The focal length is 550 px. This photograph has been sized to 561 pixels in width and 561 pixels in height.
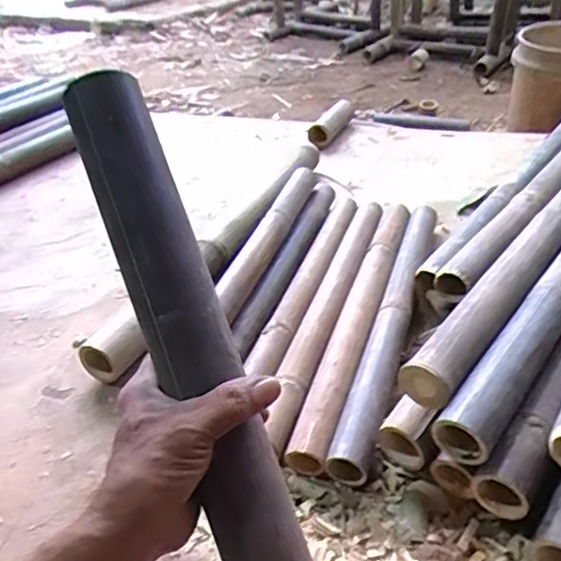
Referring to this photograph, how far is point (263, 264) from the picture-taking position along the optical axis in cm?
98.2

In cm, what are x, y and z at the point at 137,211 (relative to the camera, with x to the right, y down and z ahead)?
(-9.9, -4.8, 38.2)

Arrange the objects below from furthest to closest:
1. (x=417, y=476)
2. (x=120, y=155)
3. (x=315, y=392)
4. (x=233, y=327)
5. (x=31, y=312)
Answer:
1. (x=31, y=312)
2. (x=233, y=327)
3. (x=315, y=392)
4. (x=417, y=476)
5. (x=120, y=155)

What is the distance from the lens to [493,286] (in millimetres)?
753

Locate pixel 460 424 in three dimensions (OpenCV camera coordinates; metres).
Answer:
(0.188, 0.150, 0.577)

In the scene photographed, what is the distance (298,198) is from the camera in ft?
3.844

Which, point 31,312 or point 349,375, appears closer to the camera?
point 349,375

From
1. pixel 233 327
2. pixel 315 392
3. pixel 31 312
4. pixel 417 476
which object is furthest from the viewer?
pixel 31 312

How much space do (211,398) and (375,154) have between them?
127.4 cm

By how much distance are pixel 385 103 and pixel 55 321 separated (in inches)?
69.71

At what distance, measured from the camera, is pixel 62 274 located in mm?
1129

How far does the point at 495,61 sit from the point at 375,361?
2.126 m

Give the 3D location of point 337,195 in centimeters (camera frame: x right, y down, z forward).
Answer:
(12.8, -19.2, 124.4)

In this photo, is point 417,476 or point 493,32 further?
point 493,32

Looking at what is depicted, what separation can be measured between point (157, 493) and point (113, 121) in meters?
0.255

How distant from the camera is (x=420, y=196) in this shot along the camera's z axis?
4.398 feet

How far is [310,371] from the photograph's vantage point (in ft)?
2.647

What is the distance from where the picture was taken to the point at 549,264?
82.8 cm

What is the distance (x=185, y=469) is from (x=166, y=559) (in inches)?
15.03

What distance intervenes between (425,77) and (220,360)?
2421 millimetres

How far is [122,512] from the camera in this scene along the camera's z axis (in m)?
0.314

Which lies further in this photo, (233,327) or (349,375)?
(233,327)

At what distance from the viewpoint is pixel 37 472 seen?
0.757m
